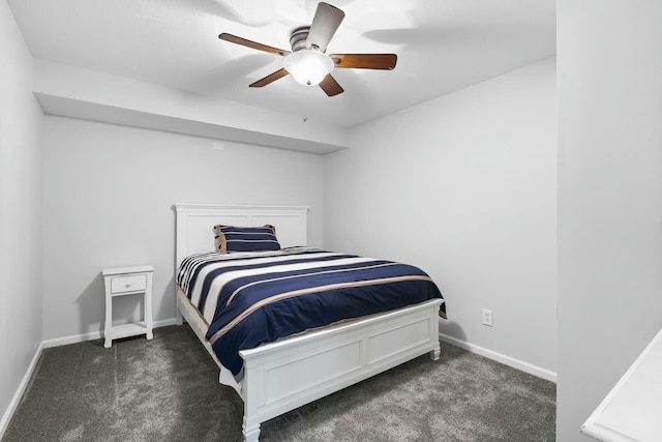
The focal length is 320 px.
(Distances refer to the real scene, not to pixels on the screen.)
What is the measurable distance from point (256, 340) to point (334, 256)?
1.59 metres

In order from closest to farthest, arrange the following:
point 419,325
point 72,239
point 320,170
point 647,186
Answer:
1. point 647,186
2. point 419,325
3. point 72,239
4. point 320,170

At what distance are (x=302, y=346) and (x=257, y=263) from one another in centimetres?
100

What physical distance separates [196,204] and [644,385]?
3.67m

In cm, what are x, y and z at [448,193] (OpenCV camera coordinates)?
(110, -26, 303)

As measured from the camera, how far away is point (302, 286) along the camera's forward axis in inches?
77.5

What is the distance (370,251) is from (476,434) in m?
2.31

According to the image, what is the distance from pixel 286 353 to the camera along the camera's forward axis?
1.79m

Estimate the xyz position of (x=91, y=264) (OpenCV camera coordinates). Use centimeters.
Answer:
(-229, 42, 309)

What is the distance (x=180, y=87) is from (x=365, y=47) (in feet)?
5.82

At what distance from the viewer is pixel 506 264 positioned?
261 centimetres

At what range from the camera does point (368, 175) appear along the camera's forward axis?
12.8ft

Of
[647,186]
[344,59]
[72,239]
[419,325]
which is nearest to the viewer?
[647,186]

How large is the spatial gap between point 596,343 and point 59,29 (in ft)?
10.5

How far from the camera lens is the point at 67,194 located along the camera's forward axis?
2.98 m

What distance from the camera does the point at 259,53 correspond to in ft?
7.69

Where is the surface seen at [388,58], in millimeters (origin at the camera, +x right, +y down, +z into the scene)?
(342, -967, 1928)

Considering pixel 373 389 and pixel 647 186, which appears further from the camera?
pixel 373 389

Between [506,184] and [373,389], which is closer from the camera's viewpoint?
[373,389]

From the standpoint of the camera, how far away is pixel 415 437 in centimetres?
171

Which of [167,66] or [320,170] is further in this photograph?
[320,170]

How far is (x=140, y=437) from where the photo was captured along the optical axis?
5.56 feet

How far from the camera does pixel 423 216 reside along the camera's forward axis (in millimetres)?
3252
